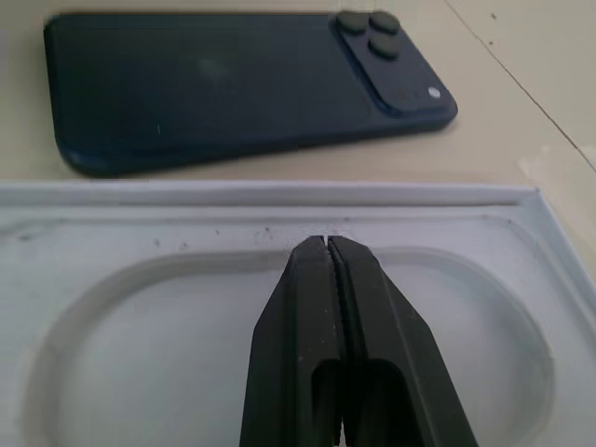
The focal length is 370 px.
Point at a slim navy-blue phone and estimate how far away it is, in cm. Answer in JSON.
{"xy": [233, 88], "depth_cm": 14.6}
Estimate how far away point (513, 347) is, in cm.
11.2
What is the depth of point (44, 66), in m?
0.137
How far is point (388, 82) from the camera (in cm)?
16.7
